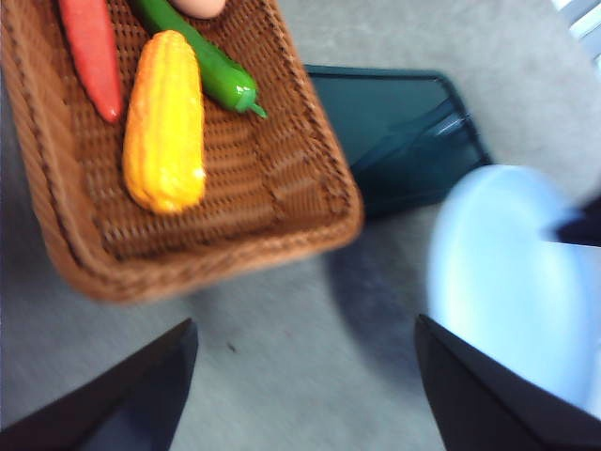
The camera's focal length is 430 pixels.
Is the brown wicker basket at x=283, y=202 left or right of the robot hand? Left.
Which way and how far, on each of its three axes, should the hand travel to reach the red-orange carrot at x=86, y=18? Left: 0.147 m, up: 0.101 m, forward: 0.207 m.
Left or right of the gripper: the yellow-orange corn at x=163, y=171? Left.
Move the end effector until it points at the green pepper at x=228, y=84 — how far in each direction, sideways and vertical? Left: 0.061 m, up: 0.058 m.
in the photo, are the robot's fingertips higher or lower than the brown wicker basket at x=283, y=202 Lower.
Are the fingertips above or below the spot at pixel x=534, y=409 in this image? Above.
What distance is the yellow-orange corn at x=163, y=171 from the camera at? 0.255 m.
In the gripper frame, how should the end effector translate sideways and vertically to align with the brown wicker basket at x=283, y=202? Left: 0.020 m, down: 0.029 m.
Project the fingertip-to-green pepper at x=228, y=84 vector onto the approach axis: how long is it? 0.236 m.
